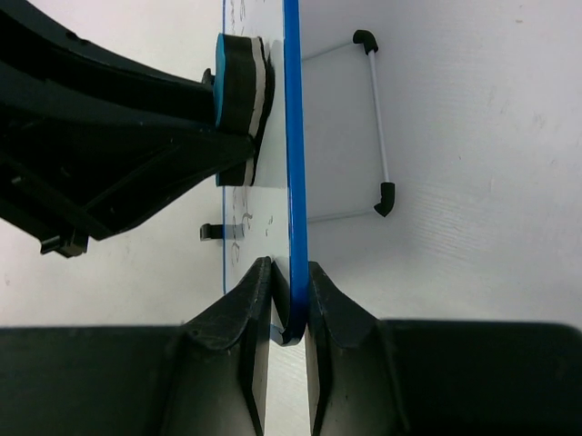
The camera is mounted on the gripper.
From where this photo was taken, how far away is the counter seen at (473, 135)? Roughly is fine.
About 0.25 metres.
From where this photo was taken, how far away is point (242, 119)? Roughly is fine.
About 0.15 metres.
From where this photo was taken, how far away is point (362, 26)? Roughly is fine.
About 0.30 metres.
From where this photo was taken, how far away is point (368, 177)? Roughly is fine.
About 0.28 metres.
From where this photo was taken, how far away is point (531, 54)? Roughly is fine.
About 0.24 metres.
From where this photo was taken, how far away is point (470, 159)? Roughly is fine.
About 0.25 metres.
